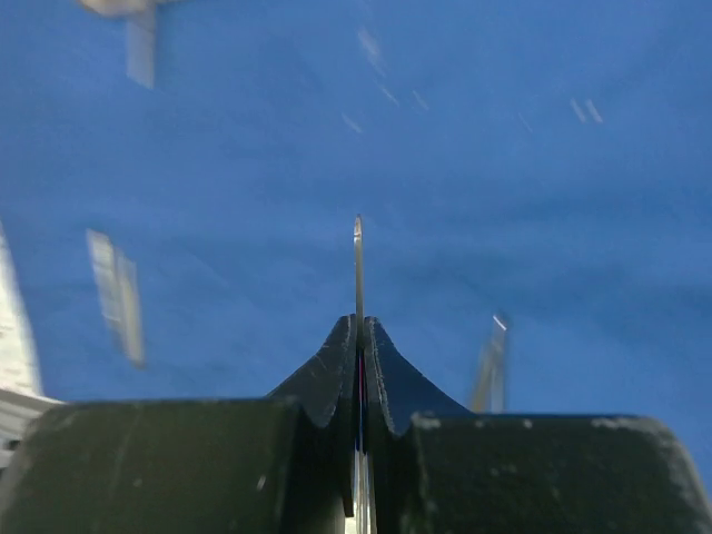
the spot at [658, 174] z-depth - 246 millimeters.
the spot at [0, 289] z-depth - 538 millimeters.
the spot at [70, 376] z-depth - 521 millimeters.
